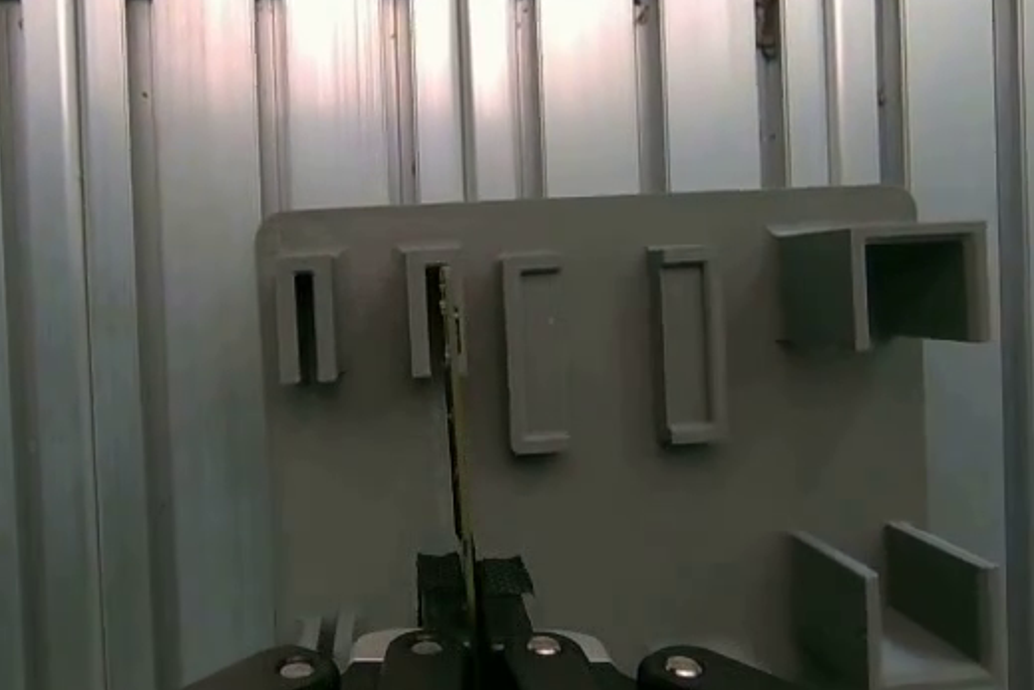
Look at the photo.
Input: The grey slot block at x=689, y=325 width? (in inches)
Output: 0.8
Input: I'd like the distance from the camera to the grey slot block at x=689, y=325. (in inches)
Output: 9.2
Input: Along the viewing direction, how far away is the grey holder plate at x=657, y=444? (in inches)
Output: 9.5
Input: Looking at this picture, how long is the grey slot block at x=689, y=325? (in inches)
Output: 2.3
